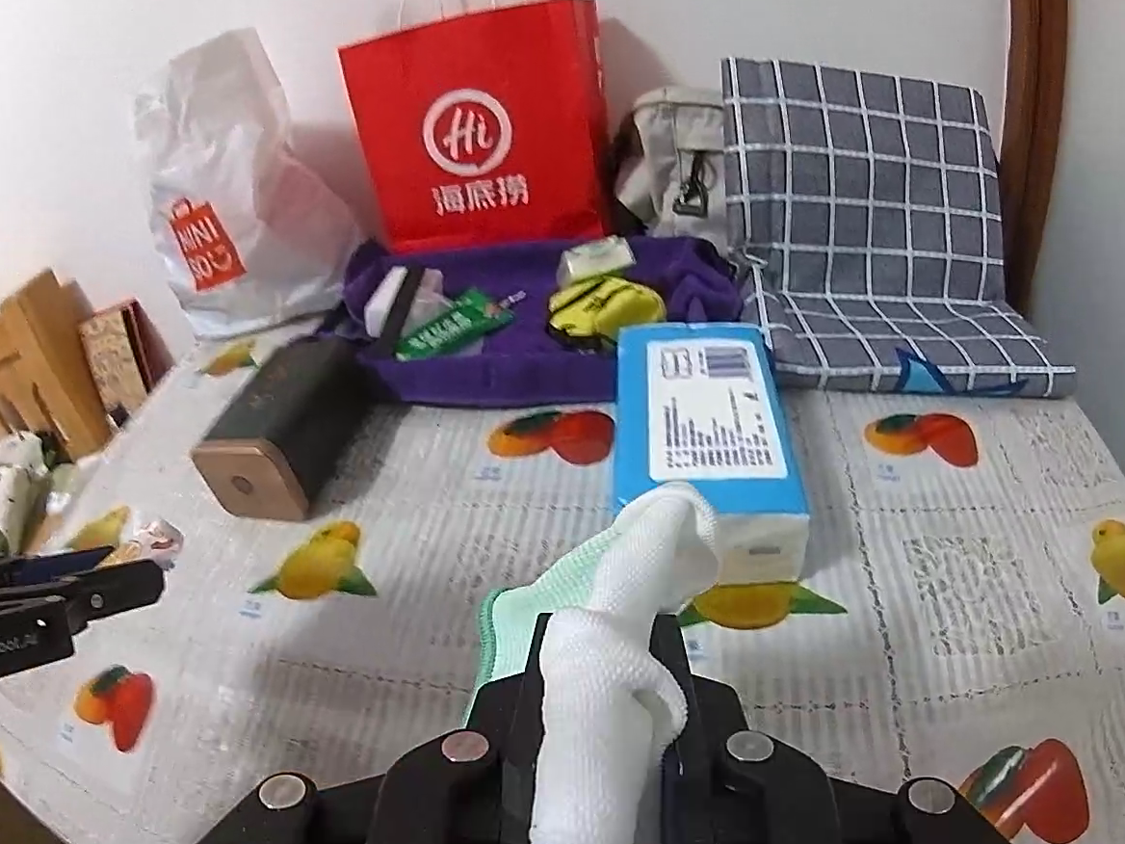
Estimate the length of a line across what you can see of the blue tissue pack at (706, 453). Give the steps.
True size ≈ 8.7 cm
Endpoints: (614, 453), (794, 453)
Size in pixels = 794 − 614 = 180 px
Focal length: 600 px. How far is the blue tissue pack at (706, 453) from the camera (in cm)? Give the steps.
Depth = focal length × true size / size in pixels = 600 × 8.7 / 180 = 29.0 cm
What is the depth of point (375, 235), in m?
0.588
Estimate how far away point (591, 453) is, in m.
0.373
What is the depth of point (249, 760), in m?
0.234
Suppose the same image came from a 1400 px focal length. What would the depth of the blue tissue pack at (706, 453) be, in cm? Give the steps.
Depth = focal length × true size / size in pixels = 1400 × 8.7 / 180 = 67.7 cm
